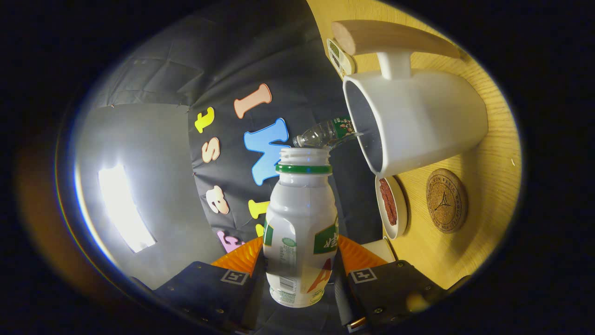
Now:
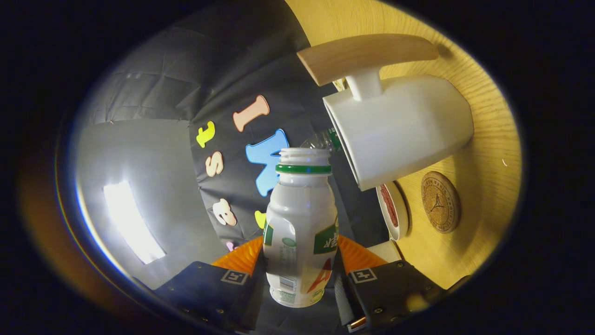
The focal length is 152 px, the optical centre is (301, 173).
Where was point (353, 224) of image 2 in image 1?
[346, 221]
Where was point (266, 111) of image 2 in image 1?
[268, 100]
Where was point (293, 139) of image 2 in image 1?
[293, 129]
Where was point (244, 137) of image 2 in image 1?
[243, 124]
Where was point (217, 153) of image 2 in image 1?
[215, 139]
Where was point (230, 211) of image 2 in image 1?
[223, 198]
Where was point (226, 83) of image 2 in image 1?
[230, 69]
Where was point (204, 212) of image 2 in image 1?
[197, 199]
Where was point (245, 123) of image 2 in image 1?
[246, 111]
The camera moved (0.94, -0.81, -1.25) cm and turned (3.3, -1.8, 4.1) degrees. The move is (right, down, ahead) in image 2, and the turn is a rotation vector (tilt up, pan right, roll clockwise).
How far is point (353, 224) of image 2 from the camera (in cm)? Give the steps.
Same point in image 1: (346, 221)
Lens distortion: too large to triangulate
Depth ≈ 68.5 cm
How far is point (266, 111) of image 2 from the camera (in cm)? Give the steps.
Same point in image 1: (268, 100)
Lens distortion: too large to triangulate
Depth ≈ 84.5 cm
